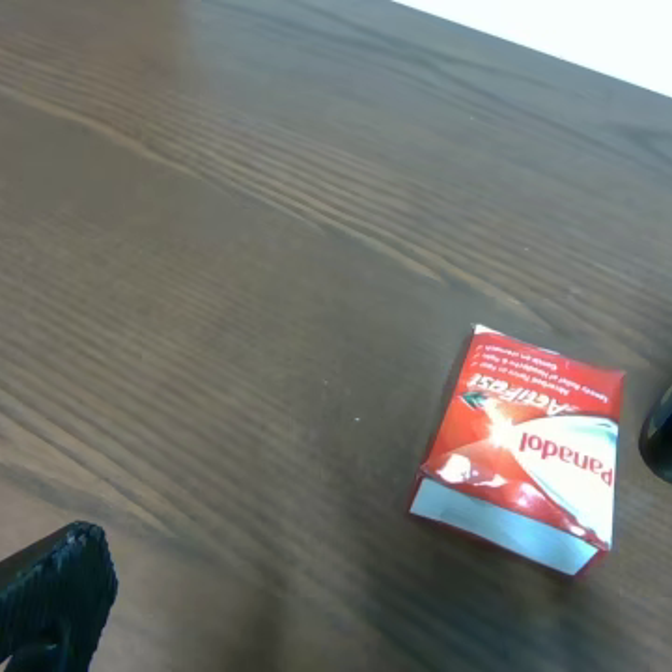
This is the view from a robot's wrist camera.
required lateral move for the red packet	right
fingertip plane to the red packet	10.7 centimetres
